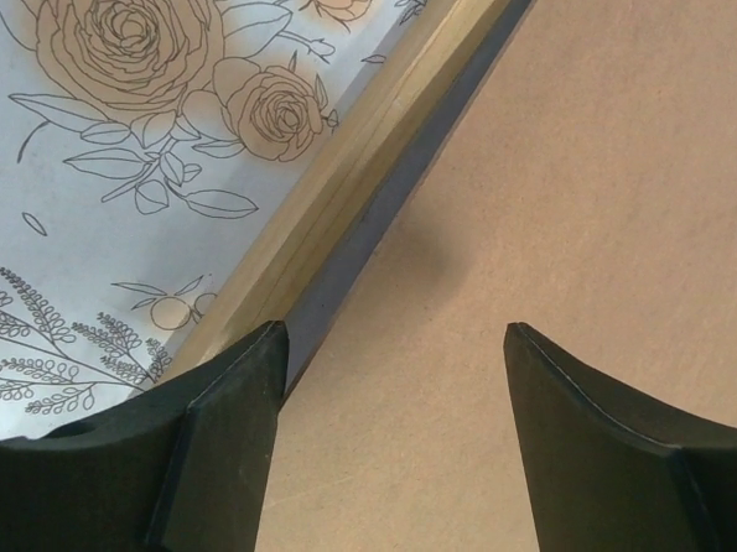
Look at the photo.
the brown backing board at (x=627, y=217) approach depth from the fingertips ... 8.7 centimeters
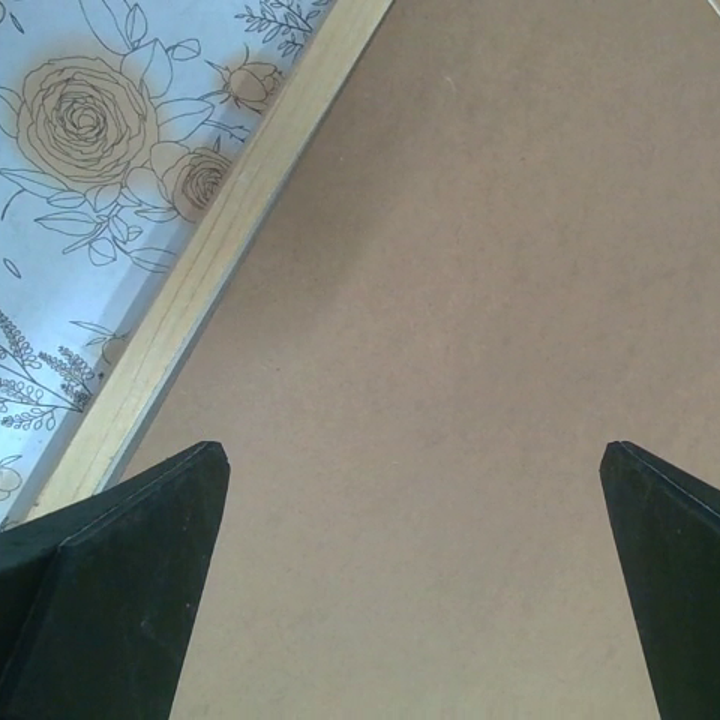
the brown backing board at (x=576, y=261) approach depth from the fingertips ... 13.8 centimeters
